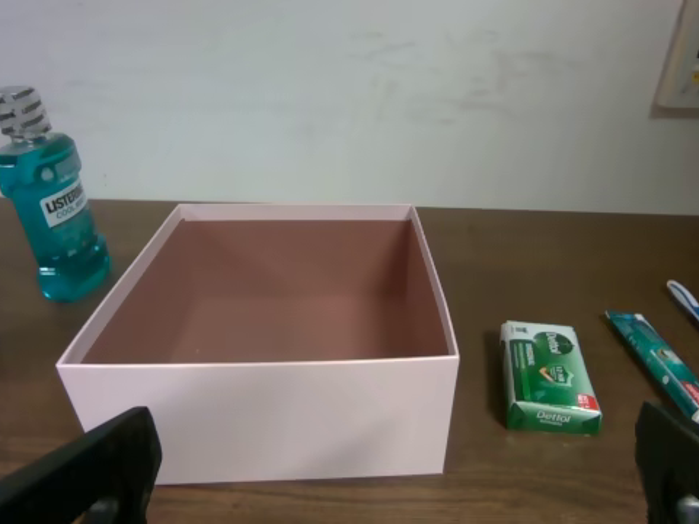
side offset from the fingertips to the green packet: right by 106mm
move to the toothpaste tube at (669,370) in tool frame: right by 203mm / down by 141mm / forward by 204mm
